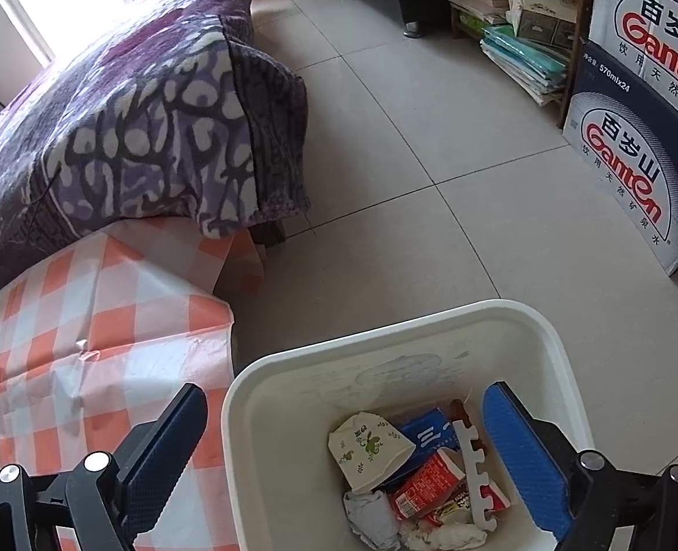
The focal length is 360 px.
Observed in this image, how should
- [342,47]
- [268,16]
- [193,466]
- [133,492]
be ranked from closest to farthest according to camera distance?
[133,492] < [193,466] < [342,47] < [268,16]

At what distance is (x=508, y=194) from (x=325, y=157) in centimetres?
35.9

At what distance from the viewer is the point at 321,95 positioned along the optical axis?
0.81 m

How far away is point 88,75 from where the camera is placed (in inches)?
17.59

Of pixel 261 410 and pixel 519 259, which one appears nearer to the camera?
pixel 261 410

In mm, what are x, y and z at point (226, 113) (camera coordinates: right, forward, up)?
(-124, 350, 179)

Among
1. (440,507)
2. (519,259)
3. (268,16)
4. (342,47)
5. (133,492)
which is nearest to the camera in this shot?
(133,492)

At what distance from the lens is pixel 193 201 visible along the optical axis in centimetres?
39.8

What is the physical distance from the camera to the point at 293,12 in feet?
3.99

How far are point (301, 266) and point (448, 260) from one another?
232 millimetres

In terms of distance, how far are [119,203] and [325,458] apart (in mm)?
390

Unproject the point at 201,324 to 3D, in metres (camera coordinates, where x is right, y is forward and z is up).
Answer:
(-0.118, 0.287, -0.041)

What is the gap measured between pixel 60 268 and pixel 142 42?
14.67 inches

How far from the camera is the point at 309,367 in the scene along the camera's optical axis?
230mm

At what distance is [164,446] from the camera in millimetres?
79

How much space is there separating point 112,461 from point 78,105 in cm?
54.0

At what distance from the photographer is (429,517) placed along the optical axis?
0.33m

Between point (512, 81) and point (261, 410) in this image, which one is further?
point (512, 81)

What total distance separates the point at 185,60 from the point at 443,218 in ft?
1.46

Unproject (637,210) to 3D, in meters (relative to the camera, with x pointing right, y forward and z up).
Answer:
(0.515, 0.449, 0.120)

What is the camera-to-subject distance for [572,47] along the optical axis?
0.44 metres

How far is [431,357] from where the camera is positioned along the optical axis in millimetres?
257

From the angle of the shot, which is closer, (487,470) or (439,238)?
(487,470)
